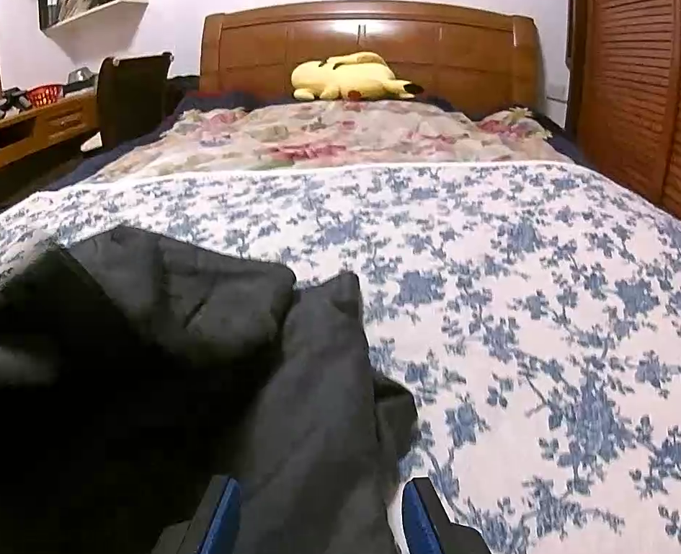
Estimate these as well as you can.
Between point x=407, y=90 and point x=586, y=61, the lens is nearest to point x=586, y=61.
The distance from point x=473, y=63 to point x=407, y=90 is 0.39 metres.
Point x=579, y=47 lies at roughly 1.27 metres from the camera.
Going straight from point x=566, y=40 to point x=455, y=89 covers 0.60 metres.
